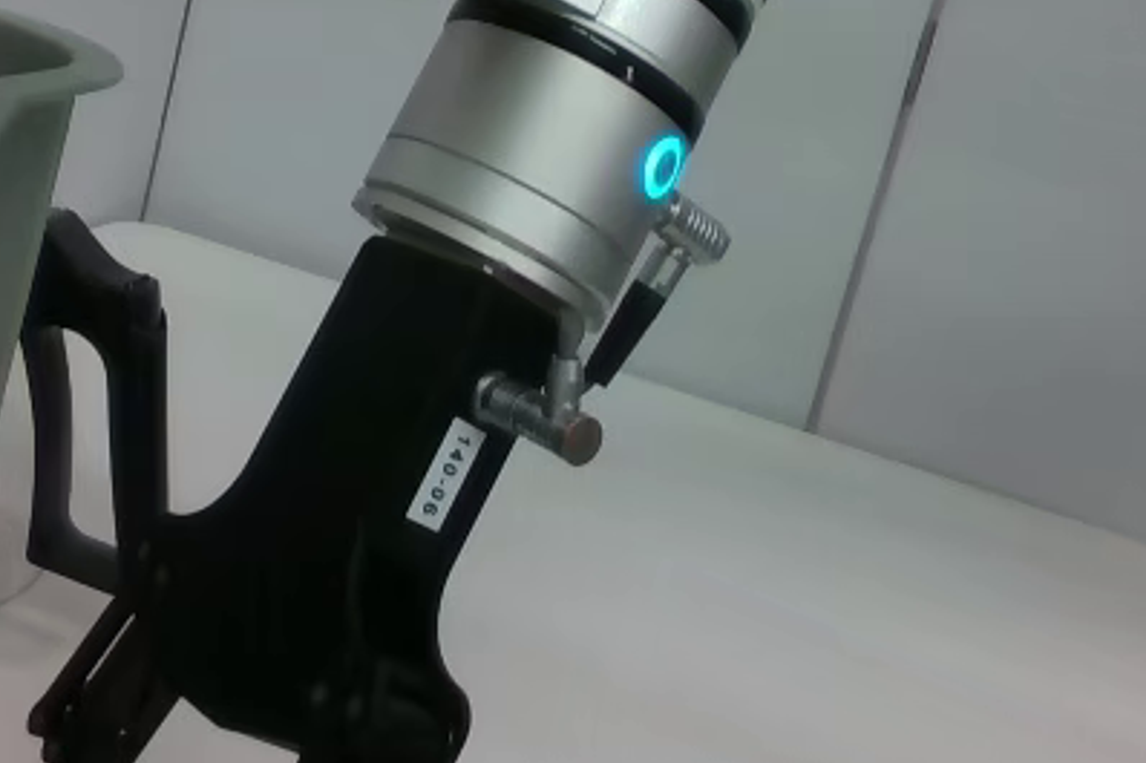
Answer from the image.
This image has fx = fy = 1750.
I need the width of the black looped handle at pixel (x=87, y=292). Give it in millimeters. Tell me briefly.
The width across the black looped handle at pixel (x=87, y=292) works out to 40 mm.
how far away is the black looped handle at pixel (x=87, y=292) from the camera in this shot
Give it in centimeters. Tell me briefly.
The distance from the camera to the black looped handle at pixel (x=87, y=292) is 48.8 cm.
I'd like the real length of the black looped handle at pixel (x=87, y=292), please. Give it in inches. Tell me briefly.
Measured end to end, the black looped handle at pixel (x=87, y=292) is approximately 4.0 in.
